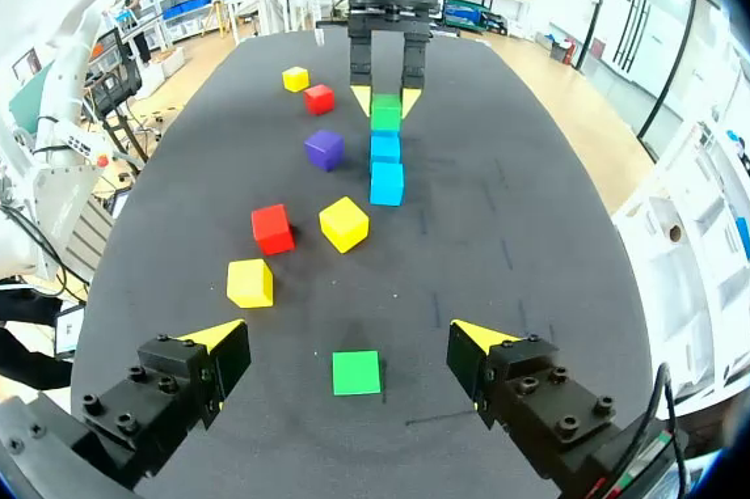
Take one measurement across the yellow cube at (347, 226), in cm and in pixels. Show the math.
Physical size: about 4.1 cm
Endpoints: (329, 206), (360, 241)
Size in pixels = sqrt((360 - 329)^2 + (241 - 206)^2) = 47 px
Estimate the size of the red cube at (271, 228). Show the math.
Physical size: about 4.2 cm
Endpoints: (266, 207), (277, 253)
Size in pixels = sqrt((277 - 266)^2 + (253 - 207)^2) = 47 px
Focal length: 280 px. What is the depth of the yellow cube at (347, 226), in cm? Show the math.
Distance = focal length * physical size / size in pixels = 280 * 4.1 / 47 = 24.4 cm
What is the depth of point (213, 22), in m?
2.946
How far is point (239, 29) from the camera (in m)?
2.918
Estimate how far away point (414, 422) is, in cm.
16.7
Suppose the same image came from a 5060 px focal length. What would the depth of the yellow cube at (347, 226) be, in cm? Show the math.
Distance = focal length * physical size / size in pixels = 5060 * 4.1 / 47 = 441.4 cm
